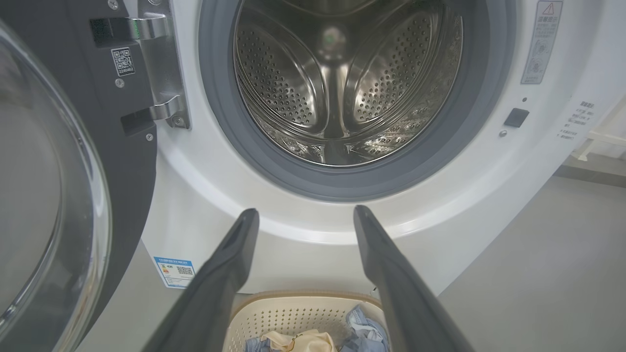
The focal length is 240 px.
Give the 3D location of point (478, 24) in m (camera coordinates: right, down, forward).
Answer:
(0.156, -0.136, 0.221)

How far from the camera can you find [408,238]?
0.340m

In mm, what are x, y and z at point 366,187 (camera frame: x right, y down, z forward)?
(71, 25, 320)

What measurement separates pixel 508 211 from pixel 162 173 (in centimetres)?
44.0

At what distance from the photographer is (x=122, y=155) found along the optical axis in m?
0.188

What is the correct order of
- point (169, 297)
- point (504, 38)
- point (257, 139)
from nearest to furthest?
point (504, 38) < point (257, 139) < point (169, 297)

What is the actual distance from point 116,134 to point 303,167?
7.94 inches

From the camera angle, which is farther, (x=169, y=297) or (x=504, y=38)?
(x=169, y=297)

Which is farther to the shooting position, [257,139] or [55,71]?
[257,139]

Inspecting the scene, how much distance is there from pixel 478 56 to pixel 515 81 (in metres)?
0.045

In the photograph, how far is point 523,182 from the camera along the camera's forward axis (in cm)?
28.4

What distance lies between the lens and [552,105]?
238mm

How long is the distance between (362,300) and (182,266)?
0.918 ft

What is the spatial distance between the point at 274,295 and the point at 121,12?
36.2 cm

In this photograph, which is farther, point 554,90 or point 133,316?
point 133,316

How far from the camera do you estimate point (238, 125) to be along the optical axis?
269 mm

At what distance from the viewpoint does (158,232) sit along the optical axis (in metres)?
0.331

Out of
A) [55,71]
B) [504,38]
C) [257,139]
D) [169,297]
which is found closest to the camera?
[55,71]

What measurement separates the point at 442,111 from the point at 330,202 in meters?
0.180

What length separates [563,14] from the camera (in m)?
0.194

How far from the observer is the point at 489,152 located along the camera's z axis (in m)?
0.281

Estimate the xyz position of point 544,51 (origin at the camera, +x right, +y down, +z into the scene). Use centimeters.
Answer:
(21.7, -11.0, 21.6)

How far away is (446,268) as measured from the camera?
382mm
